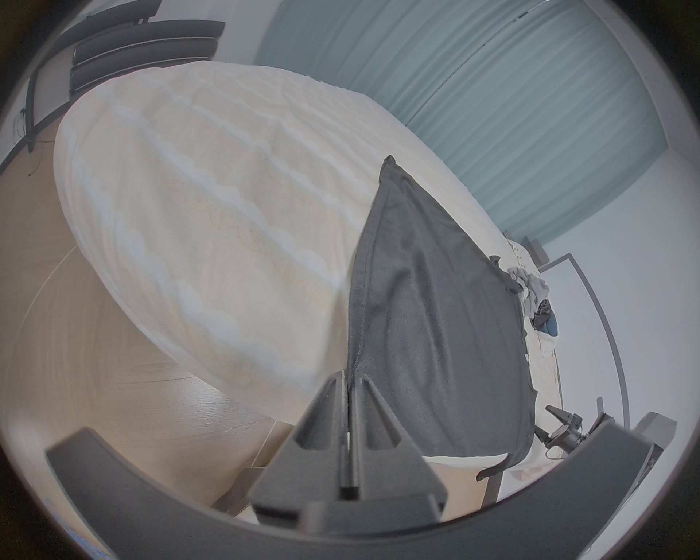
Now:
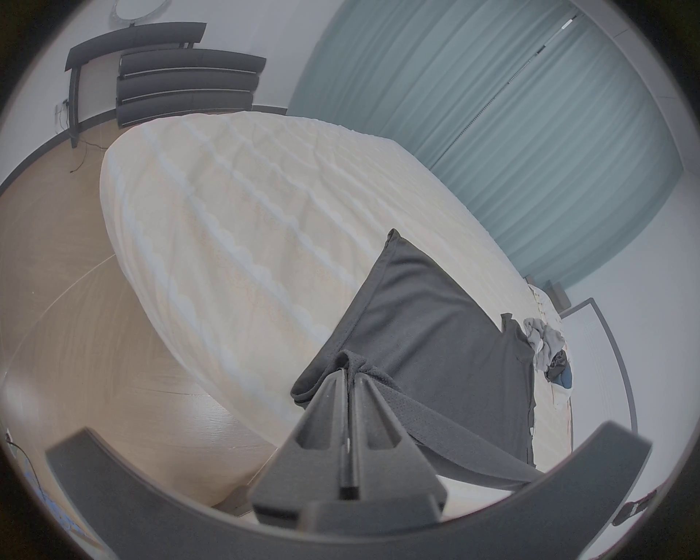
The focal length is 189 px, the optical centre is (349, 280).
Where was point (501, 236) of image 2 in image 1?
[477, 192]
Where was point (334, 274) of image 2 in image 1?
[317, 197]
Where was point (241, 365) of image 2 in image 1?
[206, 304]
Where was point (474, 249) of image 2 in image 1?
[455, 197]
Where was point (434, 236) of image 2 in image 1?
[417, 177]
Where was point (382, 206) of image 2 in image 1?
[361, 144]
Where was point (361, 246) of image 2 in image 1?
[344, 175]
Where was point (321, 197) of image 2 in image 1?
[294, 128]
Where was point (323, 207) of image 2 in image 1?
[297, 136]
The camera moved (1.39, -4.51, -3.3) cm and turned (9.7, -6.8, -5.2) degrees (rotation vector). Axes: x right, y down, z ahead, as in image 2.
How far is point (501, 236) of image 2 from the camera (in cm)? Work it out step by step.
Match in image 1: (477, 192)
Lens distortion: too large to triangulate
Depth: about 133.3 cm
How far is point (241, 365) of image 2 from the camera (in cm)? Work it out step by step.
Match in image 1: (206, 304)
Lens distortion: too large to triangulate
Depth: about 13.3 cm
